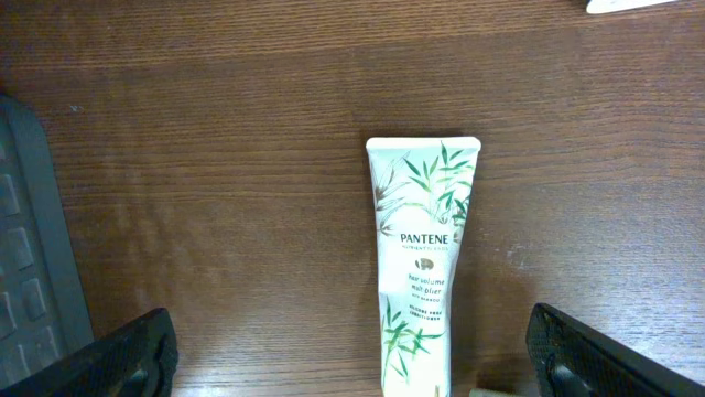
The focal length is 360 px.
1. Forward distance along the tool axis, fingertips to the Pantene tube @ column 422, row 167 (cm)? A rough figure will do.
15 cm.
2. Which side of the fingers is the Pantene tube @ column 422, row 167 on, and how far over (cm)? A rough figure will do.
Right 5 cm.
